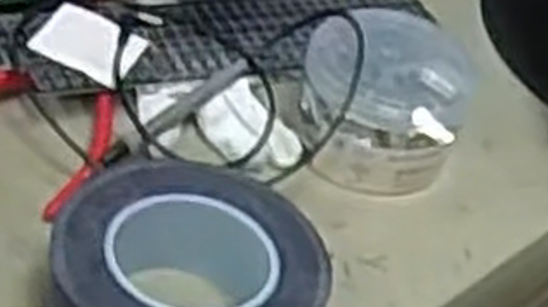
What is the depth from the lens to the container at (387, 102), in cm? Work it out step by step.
Edge pixels: (387, 8), (387, 197)
True span parallel to the image plane ~ 11.0 cm
Span in pixels = 197 - 8 = 189 px
Focal length ~ 1250 px
Depth = focal length * true span / span in pixels = 1250 * 11.0 / 189 = 72.8 cm
